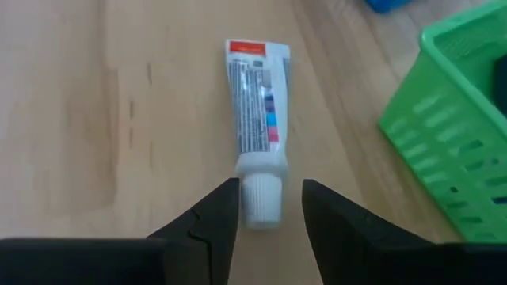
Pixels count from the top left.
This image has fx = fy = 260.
<question>How do I reposition the tool tip sideways and up or down so it's aimed at the toothpaste tube at pixel [255, 174]?</question>
<answer>0.9 cm left, 0.9 cm up</answer>
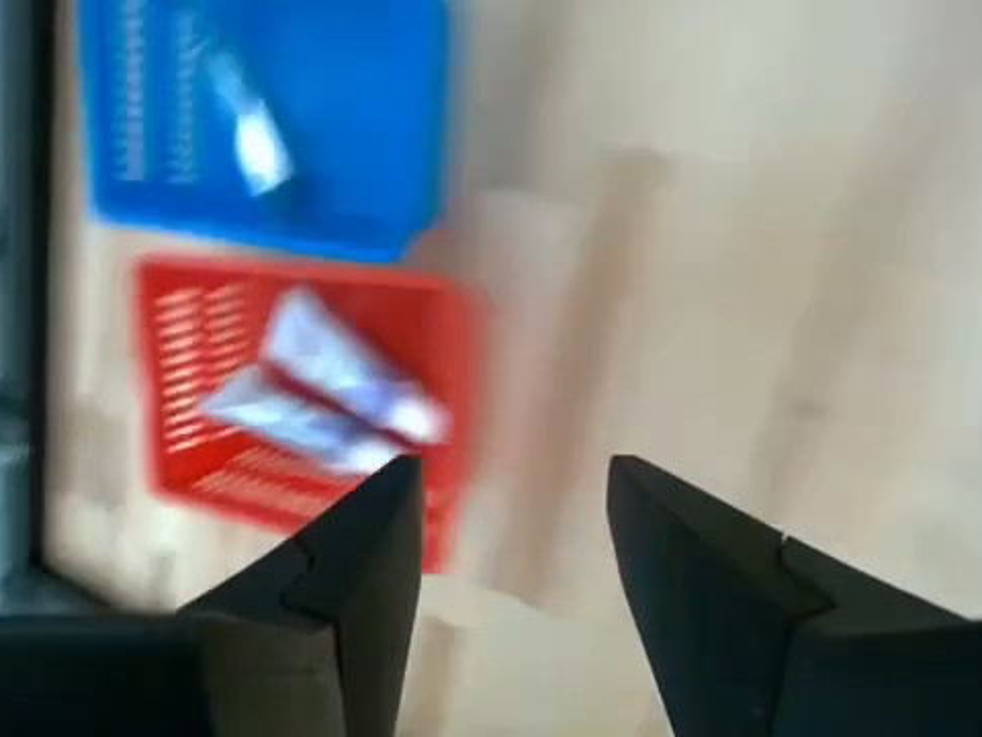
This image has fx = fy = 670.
<question>How do I reposition the tool tip sideways and up or down so it's aimed at the blue bin at pixel [271, 115]?</question>
<answer>9.6 cm left, 6.4 cm up</answer>
